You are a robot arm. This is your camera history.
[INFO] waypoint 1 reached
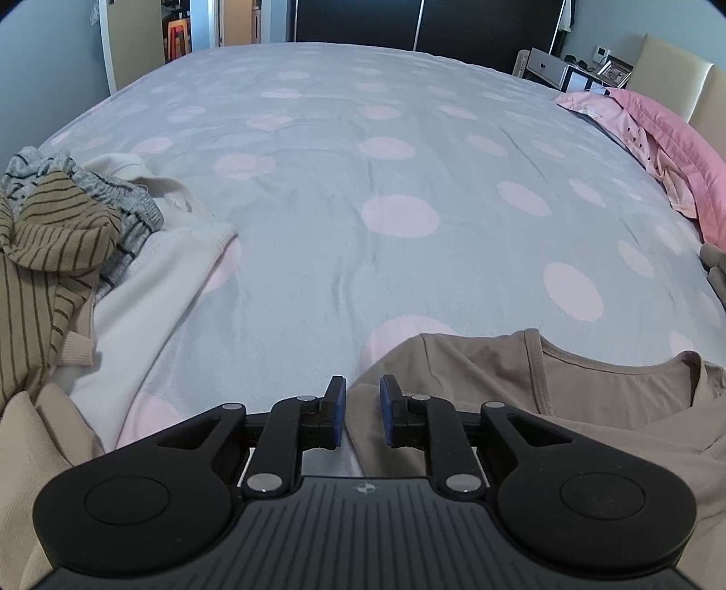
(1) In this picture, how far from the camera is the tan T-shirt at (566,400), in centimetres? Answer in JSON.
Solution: {"result_cm": 19.9}
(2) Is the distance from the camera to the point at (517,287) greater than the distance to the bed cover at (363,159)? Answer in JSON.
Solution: {"result": false}
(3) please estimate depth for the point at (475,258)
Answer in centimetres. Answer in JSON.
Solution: {"result_cm": 28.7}
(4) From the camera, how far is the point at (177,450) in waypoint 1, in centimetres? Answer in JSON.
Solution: {"result_cm": 6.4}
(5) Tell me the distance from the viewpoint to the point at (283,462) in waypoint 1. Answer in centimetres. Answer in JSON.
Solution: {"result_cm": 6.7}
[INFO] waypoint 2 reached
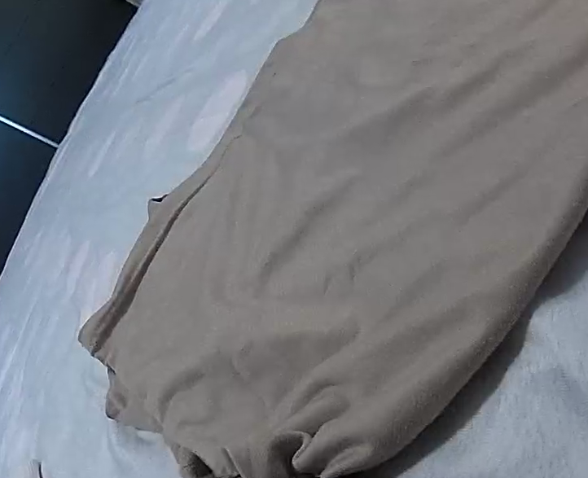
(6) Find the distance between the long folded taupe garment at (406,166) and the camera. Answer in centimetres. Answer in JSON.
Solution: {"result_cm": 20.7}
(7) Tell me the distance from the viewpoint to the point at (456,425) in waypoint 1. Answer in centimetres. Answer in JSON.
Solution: {"result_cm": 8.5}
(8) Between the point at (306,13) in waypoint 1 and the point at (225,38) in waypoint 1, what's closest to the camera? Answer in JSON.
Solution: {"result": "point at (306,13) in waypoint 1"}
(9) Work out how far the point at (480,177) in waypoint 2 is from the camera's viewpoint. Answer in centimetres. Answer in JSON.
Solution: {"result_cm": 17.9}
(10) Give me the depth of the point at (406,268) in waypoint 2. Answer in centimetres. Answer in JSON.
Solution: {"result_cm": 18.0}
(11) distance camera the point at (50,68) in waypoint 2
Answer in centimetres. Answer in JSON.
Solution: {"result_cm": 232.0}
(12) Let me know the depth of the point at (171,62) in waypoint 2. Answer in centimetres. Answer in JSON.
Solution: {"result_cm": 75.0}
